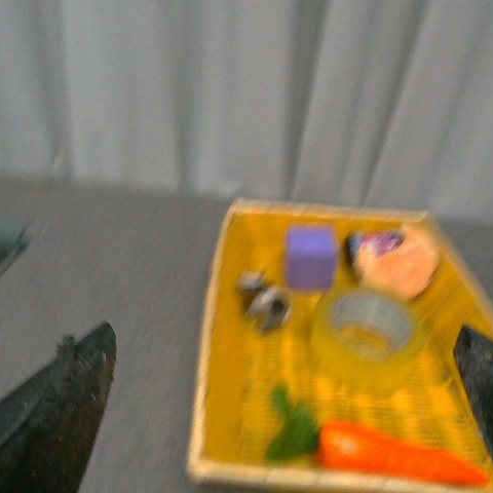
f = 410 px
**The tape seen at (367,331) is how far from the camera in centimetres? Leave out the unit.**
46.6

**Gripper vs the tape seen at (367,331) in the camera picture: move up or move down to point straight at it?**
down

**I'm aiming for the tape seen at (367,331): left or right from here?**
right

